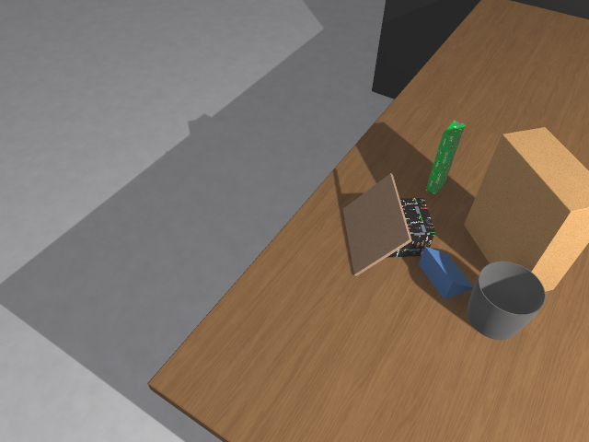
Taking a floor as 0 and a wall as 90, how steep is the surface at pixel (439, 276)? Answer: 90°
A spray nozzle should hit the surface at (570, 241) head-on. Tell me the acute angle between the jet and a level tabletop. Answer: 0°
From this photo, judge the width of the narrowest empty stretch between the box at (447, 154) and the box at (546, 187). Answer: 0.101 m
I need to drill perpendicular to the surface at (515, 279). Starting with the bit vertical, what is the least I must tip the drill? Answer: 87°
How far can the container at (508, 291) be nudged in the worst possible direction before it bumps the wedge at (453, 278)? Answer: 0.017 m
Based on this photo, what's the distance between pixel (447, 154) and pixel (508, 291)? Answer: 0.307 m
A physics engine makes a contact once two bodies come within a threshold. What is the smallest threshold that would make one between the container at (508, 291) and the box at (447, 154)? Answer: 0.267 m
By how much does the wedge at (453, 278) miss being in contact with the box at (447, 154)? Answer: 0.173 m
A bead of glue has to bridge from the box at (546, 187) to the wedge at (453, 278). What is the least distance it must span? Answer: 0.059 m
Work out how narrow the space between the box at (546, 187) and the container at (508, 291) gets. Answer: 0.007 m
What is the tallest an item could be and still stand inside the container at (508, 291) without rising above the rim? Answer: 0.096 m
